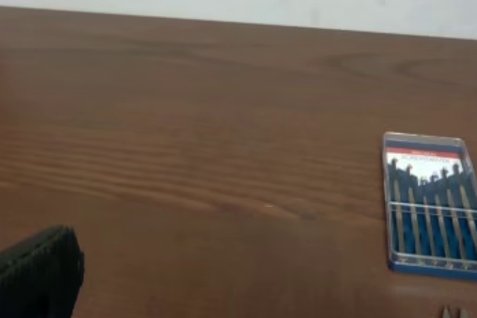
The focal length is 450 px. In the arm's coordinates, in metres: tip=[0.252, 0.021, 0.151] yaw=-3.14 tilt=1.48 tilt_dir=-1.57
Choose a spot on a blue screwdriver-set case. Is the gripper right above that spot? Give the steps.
Blue screwdriver-set case: pixel (442, 207)
Going straight down, the gripper lands: below the image
Error right in the image: about 0.105 m
Error up in the image: about 0.168 m
Image right, in the arm's axes = (cos(yaw), sin(yaw)) = (cos(-3.14), sin(-3.14)) = (-1.000, -0.002)
Image up, in the arm's axes = (-sin(yaw), cos(yaw)) = (0.002, -1.000)
Move = error right * image right + error up * image up = 0.105 * (-1.000, -0.002) + 0.168 * (0.002, -1.000) = (-0.105, -0.168) m
New position = tip + move = (0.252, 0.021) + (-0.105, -0.168) = (0.147, -0.147) m
Distance to move = sqrt((-0.105)^2 + (-0.168)^2) = 0.198 m
Lined up (within 0.02 m)? 0.198 >= 0.02, so no
